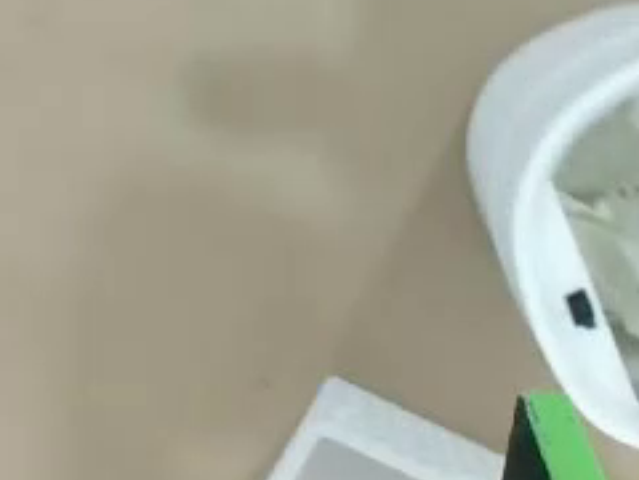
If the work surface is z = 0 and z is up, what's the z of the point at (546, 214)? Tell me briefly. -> Measured up from the work surface, the point at (546, 214) is at 130 mm.
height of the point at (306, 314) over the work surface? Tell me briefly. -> Relative to the work surface, the height of the point at (306, 314) is 0 mm.
